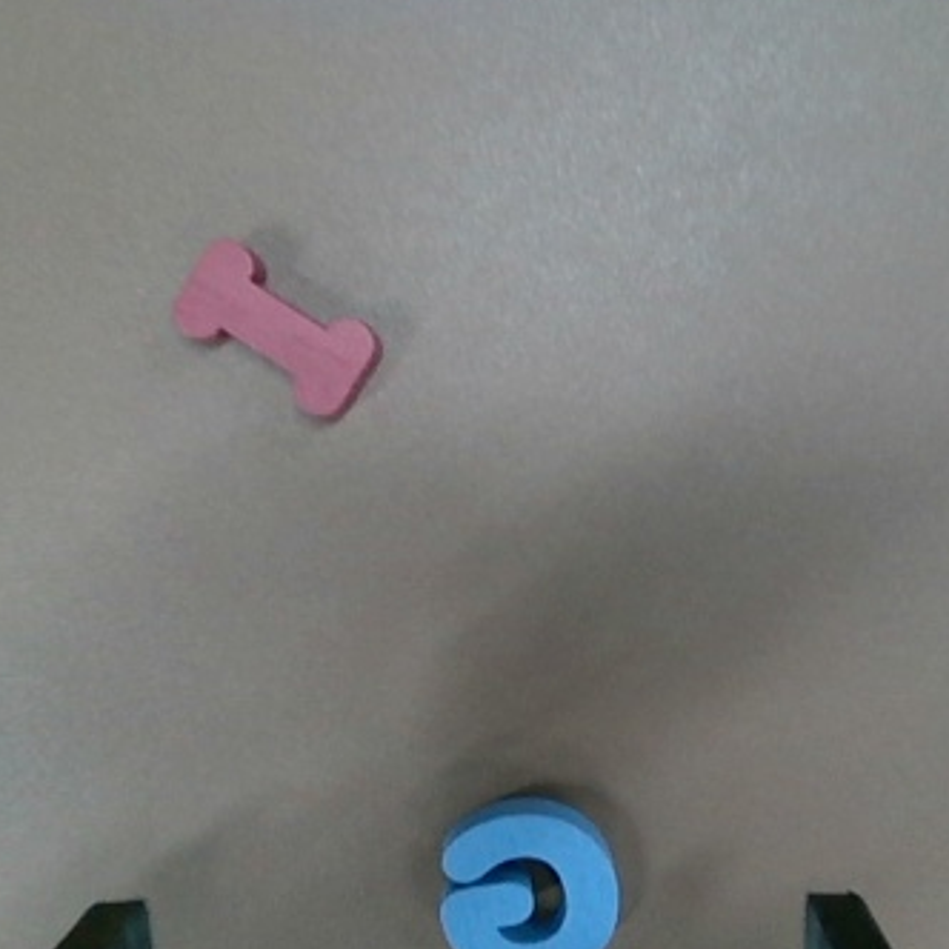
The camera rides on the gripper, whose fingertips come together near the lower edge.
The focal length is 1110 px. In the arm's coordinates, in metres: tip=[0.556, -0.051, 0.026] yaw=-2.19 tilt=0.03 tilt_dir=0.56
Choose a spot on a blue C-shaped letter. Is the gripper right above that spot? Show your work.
Blue C-shaped letter: at (513, 947)
Where the gripper would land: (495, 842)
Error right in the image ≈ 0.003 m
Error up in the image ≈ -0.019 m
Image right, in the arm's axes = (cos(yaw), sin(yaw)) = (cos(-2.19), sin(-2.19)) = (-0.580, -0.814)
Image up, in the arm's axes = (-sin(yaw), cos(yaw)) = (0.814, -0.580)
Move = error right × image right + error up × image up = 0.003 × (-0.580, -0.814) + (-0.019) × (0.814, -0.580) = (-0.017, 0.009) m
New position = tip + move = (0.556, -0.051) + (-0.017, 0.009) = (0.539, -0.042) m
Distance to move = √((-0.017)² + 0.009²) = 0.019 m
Lined up (within 0.02 m)? 0.019 < 0.02, so yes
